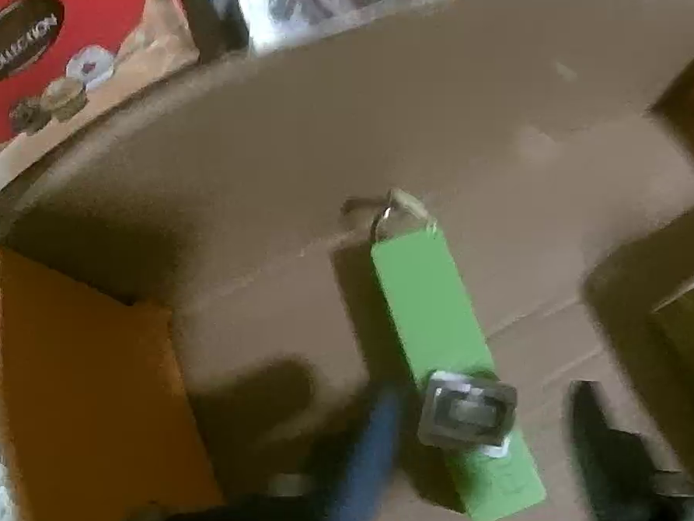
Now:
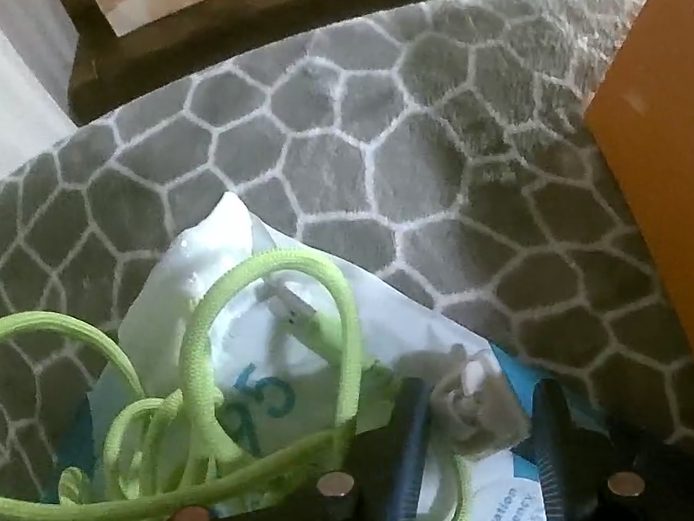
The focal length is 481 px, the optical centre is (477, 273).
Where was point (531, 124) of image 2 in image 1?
hidden
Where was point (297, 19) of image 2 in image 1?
hidden
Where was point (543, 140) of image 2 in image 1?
hidden
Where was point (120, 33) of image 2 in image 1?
out of view
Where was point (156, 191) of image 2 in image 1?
out of view
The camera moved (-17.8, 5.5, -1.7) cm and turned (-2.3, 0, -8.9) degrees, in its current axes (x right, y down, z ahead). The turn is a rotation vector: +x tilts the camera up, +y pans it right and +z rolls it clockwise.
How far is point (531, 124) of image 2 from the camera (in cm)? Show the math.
Match in image 1: hidden, so can't triangulate
Depth: about 17.6 cm
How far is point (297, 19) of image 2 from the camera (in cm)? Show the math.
Match in image 1: hidden, so can't triangulate
Depth: about 44.0 cm
